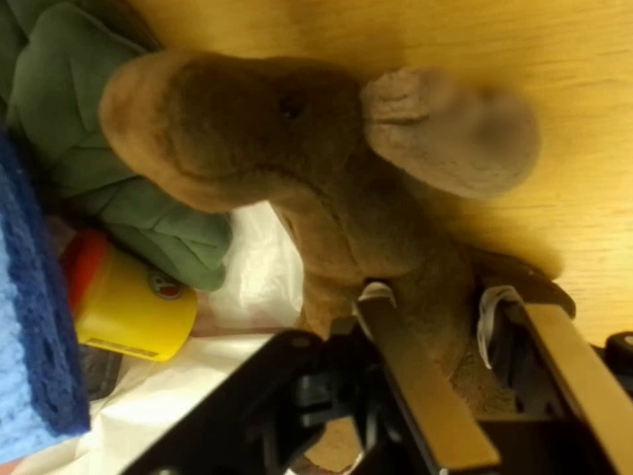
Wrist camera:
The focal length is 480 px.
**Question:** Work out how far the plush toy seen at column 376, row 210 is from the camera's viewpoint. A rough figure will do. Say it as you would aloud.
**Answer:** Six inches.

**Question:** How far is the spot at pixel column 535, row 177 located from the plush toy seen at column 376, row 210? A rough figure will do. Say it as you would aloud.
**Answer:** Three inches.

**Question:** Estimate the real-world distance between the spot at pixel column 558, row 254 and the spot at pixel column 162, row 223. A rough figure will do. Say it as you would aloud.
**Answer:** Six inches.

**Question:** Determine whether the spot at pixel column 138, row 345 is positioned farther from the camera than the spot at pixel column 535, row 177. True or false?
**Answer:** True.

